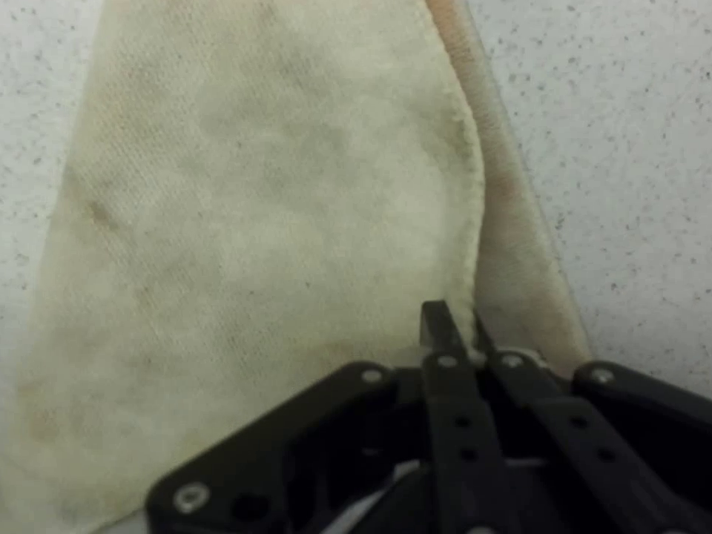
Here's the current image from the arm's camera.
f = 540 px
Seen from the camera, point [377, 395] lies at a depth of 11.5 cm.
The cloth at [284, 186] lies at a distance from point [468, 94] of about 7.3 cm.
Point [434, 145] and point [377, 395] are 11.0 cm apart.
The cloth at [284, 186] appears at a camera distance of 20.1 cm.
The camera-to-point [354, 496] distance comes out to 11.6 cm.
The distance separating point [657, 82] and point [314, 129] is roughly 12.1 cm.
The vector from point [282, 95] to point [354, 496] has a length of 13.6 cm.
